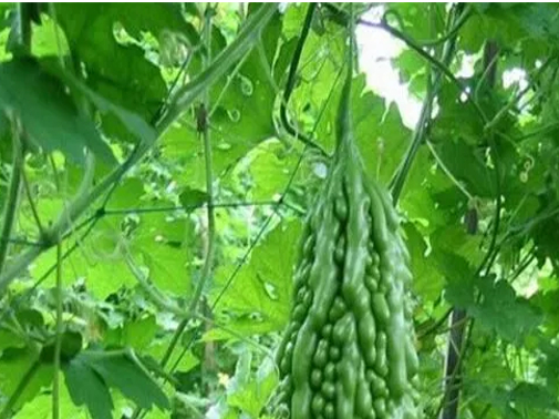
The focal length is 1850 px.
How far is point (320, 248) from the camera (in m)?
0.834
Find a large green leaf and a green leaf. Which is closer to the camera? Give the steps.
Large green leaf: at (258, 286), depth ≈ 105.1 cm
Green leaf: at (28, 104), depth ≈ 72.3 cm
Compare the depths: 72.3 < 105.1
Closer to the camera: green leaf
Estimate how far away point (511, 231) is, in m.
1.116
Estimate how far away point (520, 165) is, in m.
1.094
